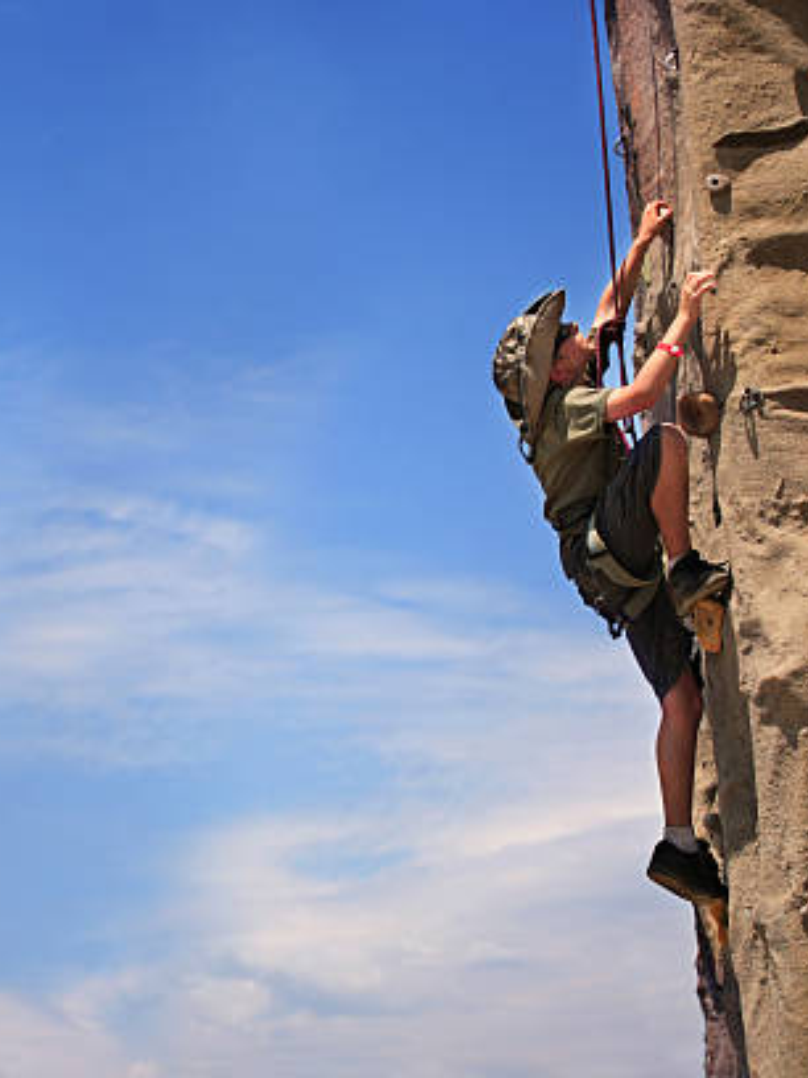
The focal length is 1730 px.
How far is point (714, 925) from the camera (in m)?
6.328
